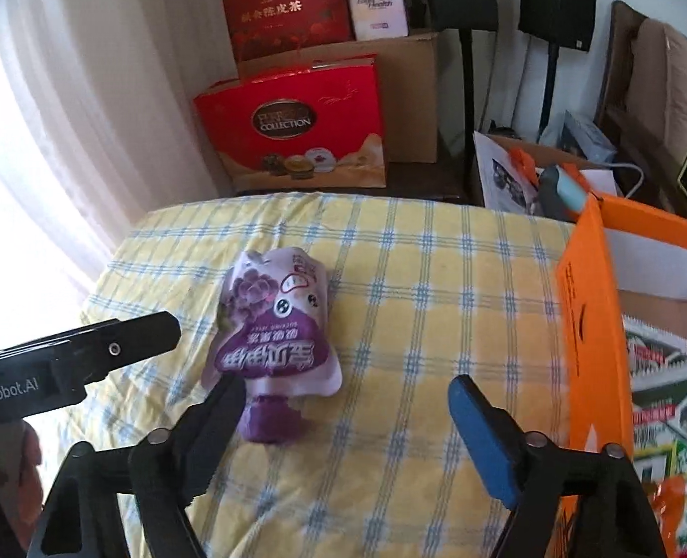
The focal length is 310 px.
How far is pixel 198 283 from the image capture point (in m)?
0.23

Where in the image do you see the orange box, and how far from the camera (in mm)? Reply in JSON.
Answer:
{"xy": [589, 340], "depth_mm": 112}

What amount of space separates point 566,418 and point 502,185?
1.419 ft

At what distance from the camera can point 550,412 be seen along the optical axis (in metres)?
0.13

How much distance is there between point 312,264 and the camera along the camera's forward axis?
0.20 m

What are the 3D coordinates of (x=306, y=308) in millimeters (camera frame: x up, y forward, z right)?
(-17, 171, -21)

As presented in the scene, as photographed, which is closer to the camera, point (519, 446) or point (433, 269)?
point (519, 446)

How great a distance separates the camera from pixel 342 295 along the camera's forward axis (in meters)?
0.20

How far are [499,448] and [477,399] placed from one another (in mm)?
22

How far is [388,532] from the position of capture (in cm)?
10.9

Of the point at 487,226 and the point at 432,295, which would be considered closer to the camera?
the point at 432,295

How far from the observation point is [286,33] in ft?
1.35

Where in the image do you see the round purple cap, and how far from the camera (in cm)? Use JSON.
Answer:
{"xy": [270, 414], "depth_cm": 13.4}

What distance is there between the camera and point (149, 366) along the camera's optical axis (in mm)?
187

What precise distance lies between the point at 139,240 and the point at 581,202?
68.0cm

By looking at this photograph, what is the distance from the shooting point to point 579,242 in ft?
0.45

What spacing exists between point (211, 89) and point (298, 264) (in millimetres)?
483

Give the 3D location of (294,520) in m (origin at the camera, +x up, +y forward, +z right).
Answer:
(-0.121, 0.118, -0.025)

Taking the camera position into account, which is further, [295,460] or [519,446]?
[295,460]
